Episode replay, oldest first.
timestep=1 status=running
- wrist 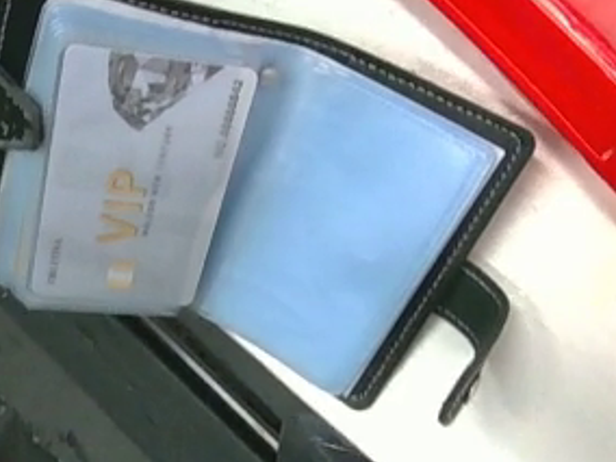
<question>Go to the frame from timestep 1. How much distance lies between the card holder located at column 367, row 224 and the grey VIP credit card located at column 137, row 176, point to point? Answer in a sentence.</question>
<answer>It comes to 2.8 in.</answer>
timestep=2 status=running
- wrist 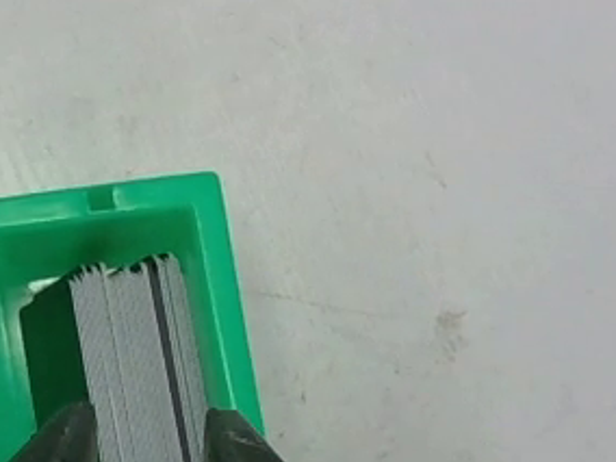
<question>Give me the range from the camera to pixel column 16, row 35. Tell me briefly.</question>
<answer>12.5 in, roughly.</answer>
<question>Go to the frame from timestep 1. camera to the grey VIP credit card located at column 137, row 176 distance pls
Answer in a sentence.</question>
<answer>It's about 9.9 in away.</answer>
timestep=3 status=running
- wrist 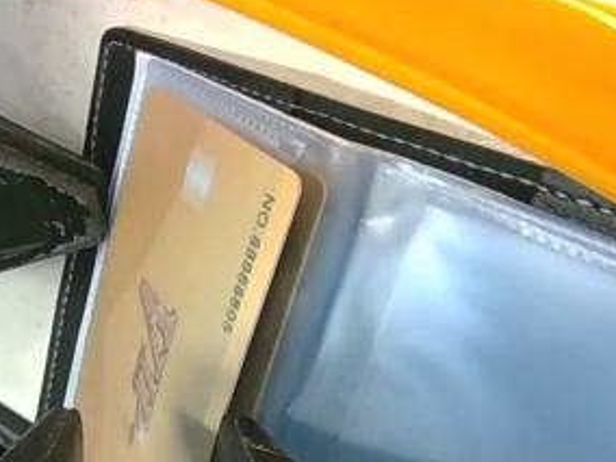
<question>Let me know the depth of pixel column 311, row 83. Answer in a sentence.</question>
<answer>It's 6.1 in away.</answer>
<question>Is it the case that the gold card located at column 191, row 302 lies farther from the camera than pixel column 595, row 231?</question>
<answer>Yes</answer>
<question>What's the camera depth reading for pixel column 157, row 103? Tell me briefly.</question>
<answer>Looks like 6.8 in.</answer>
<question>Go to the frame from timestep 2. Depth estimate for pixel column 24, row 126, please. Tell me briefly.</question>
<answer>Roughly 12.3 in.</answer>
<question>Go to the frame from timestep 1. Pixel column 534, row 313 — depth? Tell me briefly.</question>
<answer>Around 10.8 in.</answer>
